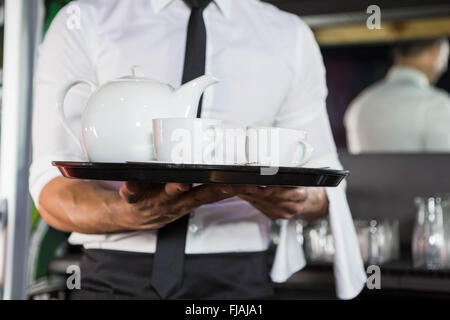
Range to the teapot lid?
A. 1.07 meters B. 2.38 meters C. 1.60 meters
C.
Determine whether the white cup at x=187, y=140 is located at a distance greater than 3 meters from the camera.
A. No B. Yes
A.
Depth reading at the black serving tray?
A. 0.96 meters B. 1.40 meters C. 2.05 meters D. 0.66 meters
B.
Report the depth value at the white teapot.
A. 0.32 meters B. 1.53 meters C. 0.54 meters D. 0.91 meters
B.
